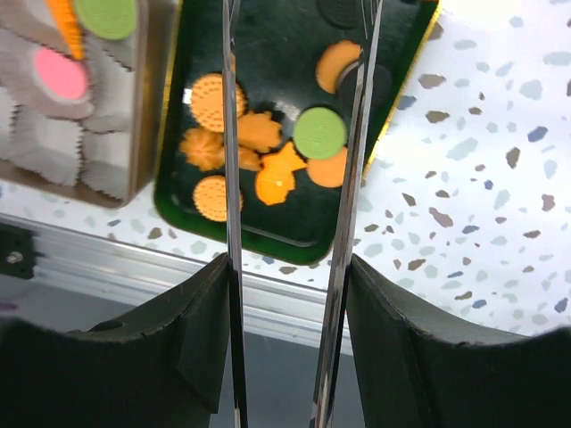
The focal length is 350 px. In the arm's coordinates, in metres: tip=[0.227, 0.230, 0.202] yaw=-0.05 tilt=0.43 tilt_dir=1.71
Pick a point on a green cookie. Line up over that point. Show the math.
Green cookie: at (319, 129)
Where the gripper would land: (308, 152)
Offset right in the picture: about 0.009 m
Offset up in the picture: about 0.019 m
Picture right, in the arm's axes = (cos(yaw), sin(yaw)) = (cos(-0.05), sin(-0.05)) = (0.999, -0.050)
Picture up, in the arm's axes = (-sin(yaw), cos(yaw)) = (0.050, 0.999)
Move = offset right * picture right + offset up * picture up = 0.009 * (0.999, -0.050) + 0.019 * (0.050, 0.999) = (0.010, 0.019) m
Target = tip + move = (0.227, 0.230) + (0.010, 0.019) = (0.237, 0.249) m
Length of the move = sqrt(0.010^2 + 0.019^2) = 0.021 m
Lined up before the move (within 0.02 m)? 0.021 >= 0.02, so no
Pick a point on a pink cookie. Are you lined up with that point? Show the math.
Pink cookie: at (62, 75)
Where the gripper would land: (308, 152)
Offset right in the picture: about -0.209 m
Offset up in the picture: about 0.064 m
Picture right, in the arm's axes = (cos(yaw), sin(yaw)) = (cos(-0.05), sin(-0.05)) = (0.999, -0.050)
Picture up, in the arm's axes = (-sin(yaw), cos(yaw)) = (0.050, 0.999)
Move = offset right * picture right + offset up * picture up = -0.209 * (0.999, -0.050) + 0.064 * (0.050, 0.999) = (-0.206, 0.074) m
Target = tip + move = (0.227, 0.230) + (-0.206, 0.074) = (0.021, 0.304) m
Length of the move = sqrt((-0.206)^2 + 0.074^2) = 0.219 m
Lined up (within 0.02 m)? 0.219 >= 0.02, so no
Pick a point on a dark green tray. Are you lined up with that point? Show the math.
Dark green tray: at (284, 36)
Where the gripper would land: (308, 152)
Offset right in the picture: about -0.022 m
Offset up in the picture: about 0.091 m
Picture right, in the arm's axes = (cos(yaw), sin(yaw)) = (cos(-0.05), sin(-0.05)) = (0.999, -0.050)
Picture up, in the arm's axes = (-sin(yaw), cos(yaw)) = (0.050, 0.999)
Move = offset right * picture right + offset up * picture up = -0.022 * (0.999, -0.050) + 0.091 * (0.050, 0.999) = (-0.017, 0.092) m
Target = tip + move = (0.227, 0.230) + (-0.017, 0.092) = (0.210, 0.322) m
Length of the move = sqrt((-0.017)^2 + 0.092^2) = 0.094 m
Lined up (within 0.02 m)? 0.094 >= 0.02, so no
